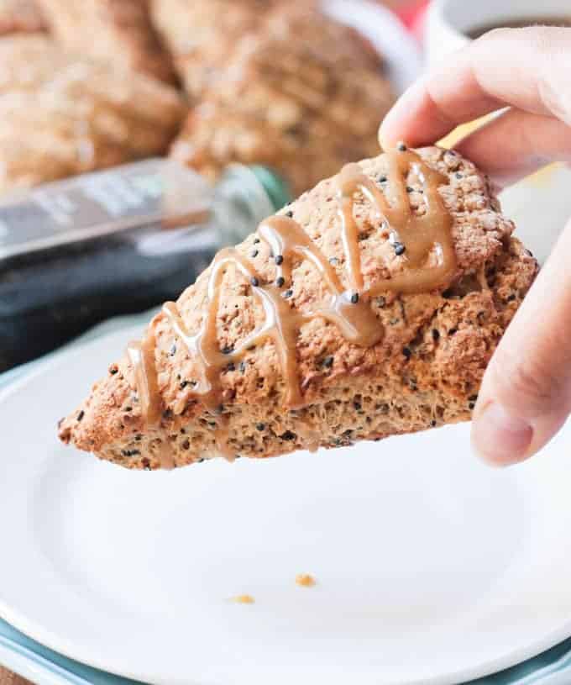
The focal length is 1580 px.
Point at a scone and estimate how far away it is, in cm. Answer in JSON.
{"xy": [324, 324], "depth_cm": 33.8}
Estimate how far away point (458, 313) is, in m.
0.335
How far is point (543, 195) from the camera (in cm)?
46.6
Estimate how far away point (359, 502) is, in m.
0.396
